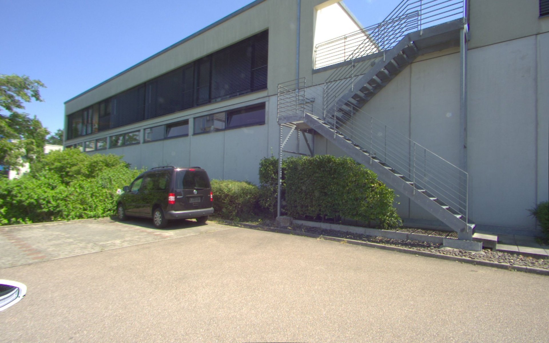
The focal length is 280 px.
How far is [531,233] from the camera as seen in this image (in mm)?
6822

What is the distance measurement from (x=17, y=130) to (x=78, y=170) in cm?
580

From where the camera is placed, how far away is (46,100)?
38.5 ft

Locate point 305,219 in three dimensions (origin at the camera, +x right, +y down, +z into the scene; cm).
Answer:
(99, 133, 909)

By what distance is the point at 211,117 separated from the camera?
16.3 meters

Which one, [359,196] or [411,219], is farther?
[411,219]

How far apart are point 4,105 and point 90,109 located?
1687cm

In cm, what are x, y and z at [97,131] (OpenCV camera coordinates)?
(-1601, -396, 2533)

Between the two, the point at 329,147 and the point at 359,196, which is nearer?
the point at 359,196

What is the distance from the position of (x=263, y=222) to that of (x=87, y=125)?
1015 inches

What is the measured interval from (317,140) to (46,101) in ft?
37.4

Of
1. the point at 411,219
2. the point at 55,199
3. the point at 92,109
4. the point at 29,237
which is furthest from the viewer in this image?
the point at 92,109

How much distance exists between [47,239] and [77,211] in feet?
11.4

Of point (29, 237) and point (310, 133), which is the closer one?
point (29, 237)

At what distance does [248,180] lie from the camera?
12.9 m

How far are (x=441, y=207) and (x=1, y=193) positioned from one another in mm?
12362

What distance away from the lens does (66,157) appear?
67.5ft

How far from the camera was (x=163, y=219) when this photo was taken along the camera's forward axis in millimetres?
8401

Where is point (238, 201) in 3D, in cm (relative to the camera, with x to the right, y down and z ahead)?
(-129, 85, 993)

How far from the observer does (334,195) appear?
7.65 m

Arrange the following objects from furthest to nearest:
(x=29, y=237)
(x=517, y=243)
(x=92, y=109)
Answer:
(x=92, y=109), (x=29, y=237), (x=517, y=243)

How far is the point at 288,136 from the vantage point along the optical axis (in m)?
11.6

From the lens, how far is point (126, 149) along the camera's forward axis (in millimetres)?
21050
